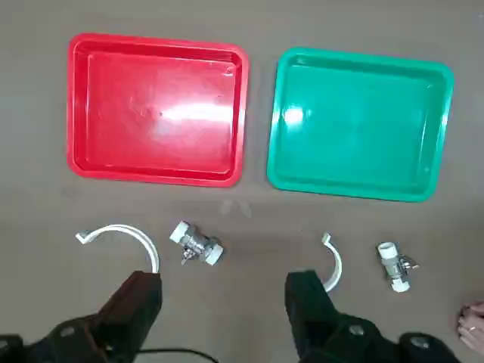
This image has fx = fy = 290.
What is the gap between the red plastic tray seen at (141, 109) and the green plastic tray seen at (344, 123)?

~48mm

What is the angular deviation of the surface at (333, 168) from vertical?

~90°

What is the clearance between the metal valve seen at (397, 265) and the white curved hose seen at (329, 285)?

~71mm

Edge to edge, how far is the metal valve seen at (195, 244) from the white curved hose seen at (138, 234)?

~45mm

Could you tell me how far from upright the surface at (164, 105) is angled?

~90°

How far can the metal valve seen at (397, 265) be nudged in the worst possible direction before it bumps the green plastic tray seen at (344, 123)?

~84mm

